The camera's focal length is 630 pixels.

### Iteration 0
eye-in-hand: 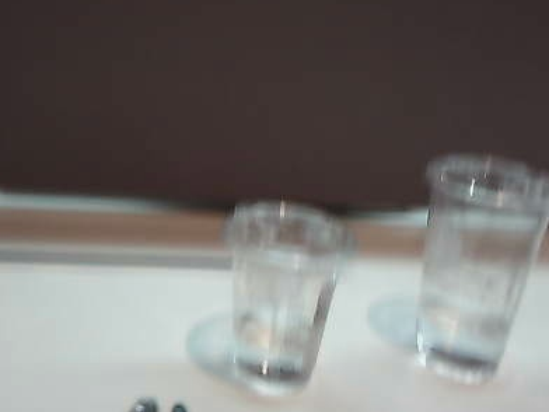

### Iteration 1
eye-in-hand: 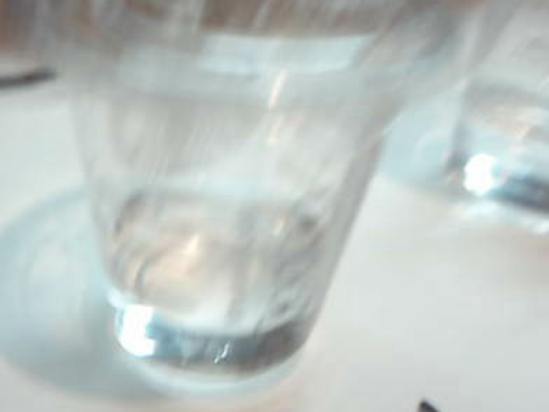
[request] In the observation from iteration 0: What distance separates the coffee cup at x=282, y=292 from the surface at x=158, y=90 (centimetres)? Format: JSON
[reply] {"estimate_cm": 36.1}
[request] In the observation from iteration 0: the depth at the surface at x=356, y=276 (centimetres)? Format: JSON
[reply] {"estimate_cm": 67.4}
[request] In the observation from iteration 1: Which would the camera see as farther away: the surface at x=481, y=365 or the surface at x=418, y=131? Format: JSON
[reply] {"estimate": "surface at x=418, y=131"}
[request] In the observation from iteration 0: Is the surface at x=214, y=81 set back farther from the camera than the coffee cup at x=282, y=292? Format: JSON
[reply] {"estimate": true}
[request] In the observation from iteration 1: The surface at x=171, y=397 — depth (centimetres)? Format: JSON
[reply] {"estimate_cm": 18.2}
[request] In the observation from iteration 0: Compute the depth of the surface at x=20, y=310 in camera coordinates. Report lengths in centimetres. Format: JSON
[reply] {"estimate_cm": 53.0}
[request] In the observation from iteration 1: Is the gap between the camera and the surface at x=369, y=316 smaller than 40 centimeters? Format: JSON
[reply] {"estimate": true}
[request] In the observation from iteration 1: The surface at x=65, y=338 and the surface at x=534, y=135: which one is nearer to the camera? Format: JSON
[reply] {"estimate": "surface at x=65, y=338"}
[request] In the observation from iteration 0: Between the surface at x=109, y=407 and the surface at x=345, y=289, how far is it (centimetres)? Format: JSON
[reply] {"estimate_cm": 28.3}
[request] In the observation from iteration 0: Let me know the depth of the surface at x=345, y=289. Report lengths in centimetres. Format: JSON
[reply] {"estimate_cm": 64.2}
